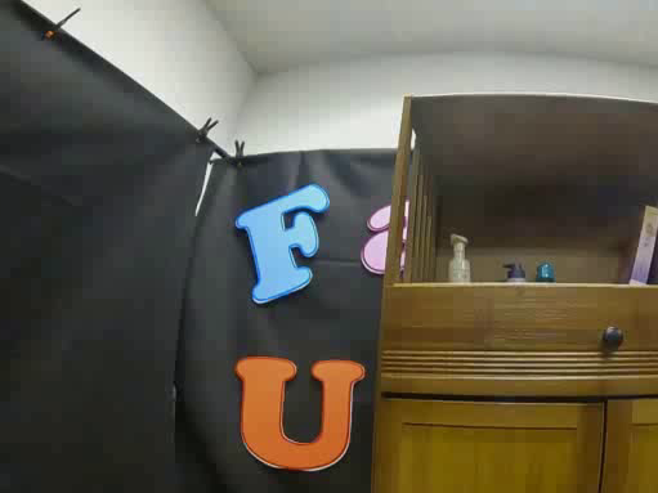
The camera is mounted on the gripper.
If you measured straight from the spot at (526,210) to the spot at (177,79) with a ruler, what would you get? Tell me briefly.
Answer: Best guess: 158.7 cm.
Let me know the depth of the spot at (244,296). Tell me briefly.
Answer: Roughly 97.2 cm from the viewpoint.
The spot at (507,415) and the spot at (589,79): how much farther off is the second one? Tell me briefly.
Answer: The spot at (589,79) sits 119.2 cm further back.
